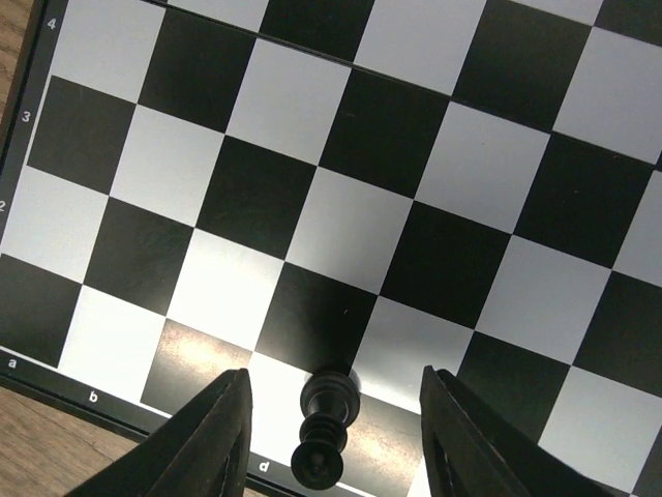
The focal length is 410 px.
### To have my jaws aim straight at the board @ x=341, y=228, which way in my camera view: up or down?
Up.

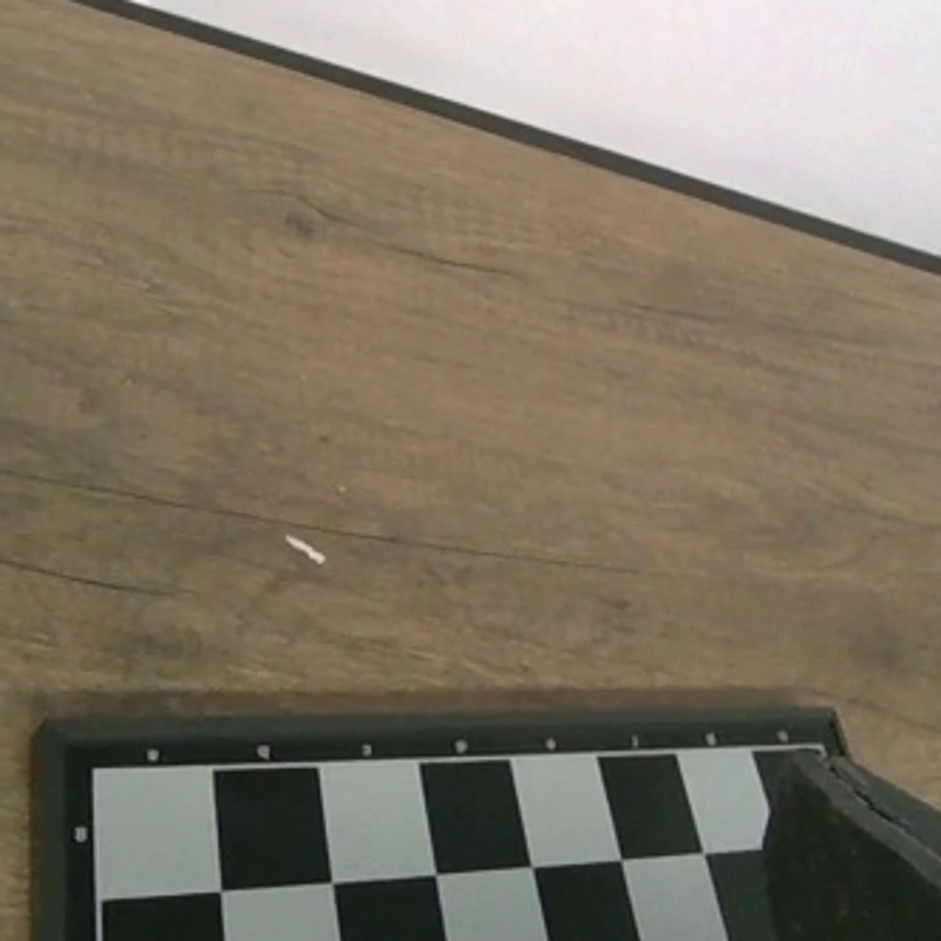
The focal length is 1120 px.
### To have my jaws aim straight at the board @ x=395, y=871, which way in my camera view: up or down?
Down.

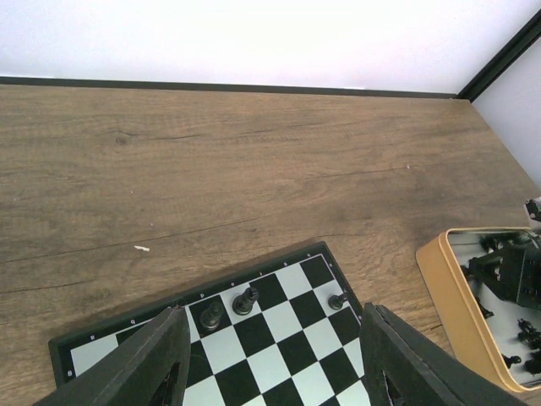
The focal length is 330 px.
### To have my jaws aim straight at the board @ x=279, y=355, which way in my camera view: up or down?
Down.

